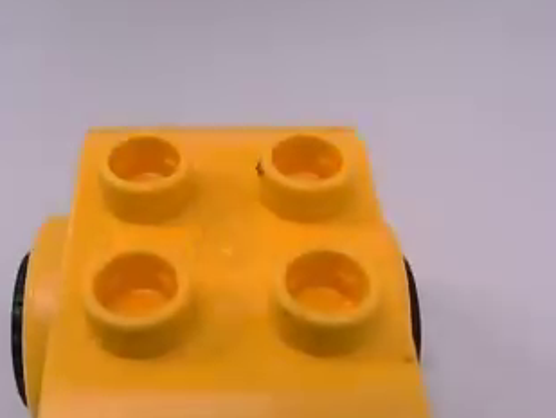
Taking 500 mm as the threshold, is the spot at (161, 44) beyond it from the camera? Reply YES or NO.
NO
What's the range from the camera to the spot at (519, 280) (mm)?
141 mm
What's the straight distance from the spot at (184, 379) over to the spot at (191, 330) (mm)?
6 mm
